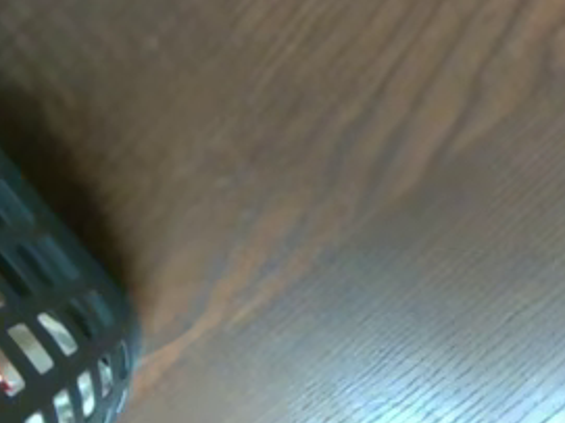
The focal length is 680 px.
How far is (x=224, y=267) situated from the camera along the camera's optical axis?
380mm

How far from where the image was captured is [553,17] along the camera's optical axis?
32.5 cm

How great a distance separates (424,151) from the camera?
34.8 centimetres

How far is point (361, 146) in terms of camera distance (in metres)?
0.35

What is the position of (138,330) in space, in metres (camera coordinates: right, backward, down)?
(-0.081, -0.394, 0.068)

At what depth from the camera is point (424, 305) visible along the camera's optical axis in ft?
1.18

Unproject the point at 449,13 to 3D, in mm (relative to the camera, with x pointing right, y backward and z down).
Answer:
(85, -336, -100)

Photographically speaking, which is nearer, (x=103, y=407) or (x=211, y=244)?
(x=103, y=407)

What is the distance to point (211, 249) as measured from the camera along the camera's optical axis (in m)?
0.38

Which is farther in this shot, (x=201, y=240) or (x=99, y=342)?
(x=201, y=240)

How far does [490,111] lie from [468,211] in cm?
5.3

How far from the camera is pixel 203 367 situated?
391mm

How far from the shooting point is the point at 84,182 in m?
0.39

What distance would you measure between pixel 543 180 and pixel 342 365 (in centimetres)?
14.7

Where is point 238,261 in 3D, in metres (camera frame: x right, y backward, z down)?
(-0.023, -0.378, 0.028)

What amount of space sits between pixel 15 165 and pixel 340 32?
198 mm

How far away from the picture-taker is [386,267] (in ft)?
1.18

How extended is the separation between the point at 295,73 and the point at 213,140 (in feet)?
0.19

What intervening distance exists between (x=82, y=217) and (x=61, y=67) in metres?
0.08

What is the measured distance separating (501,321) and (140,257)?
20.2 cm
